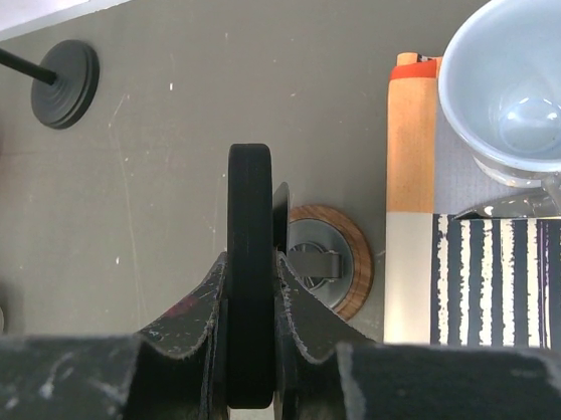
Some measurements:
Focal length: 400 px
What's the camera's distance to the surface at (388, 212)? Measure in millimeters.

267

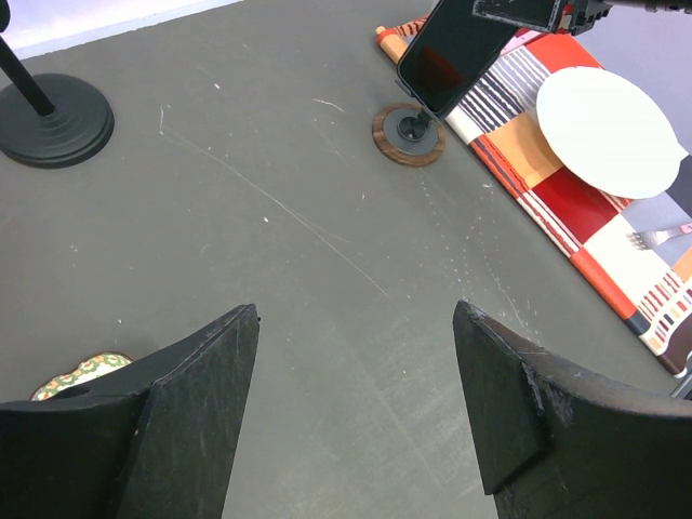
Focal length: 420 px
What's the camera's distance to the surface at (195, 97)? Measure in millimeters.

487

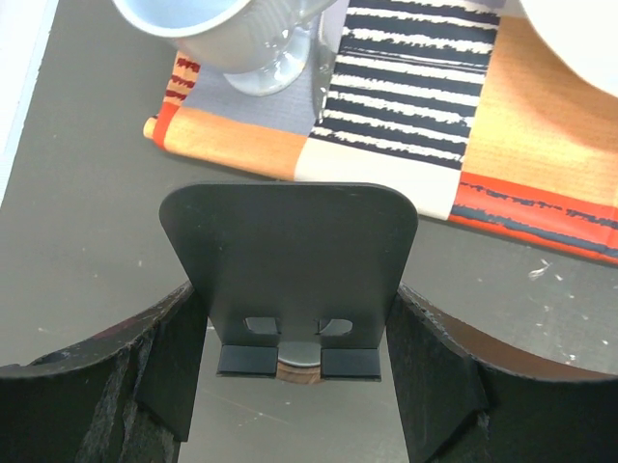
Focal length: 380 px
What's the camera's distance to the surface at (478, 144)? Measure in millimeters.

214

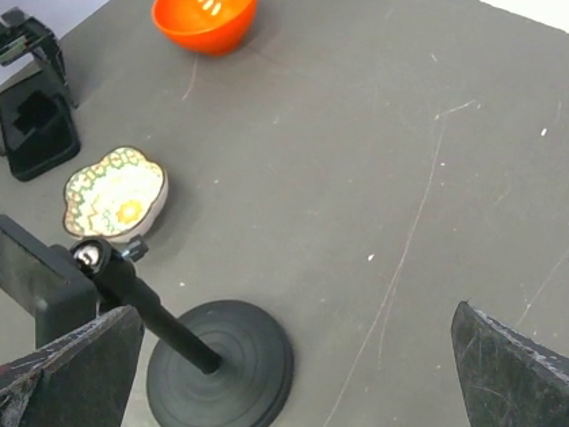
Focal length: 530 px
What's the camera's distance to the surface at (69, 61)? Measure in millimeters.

666

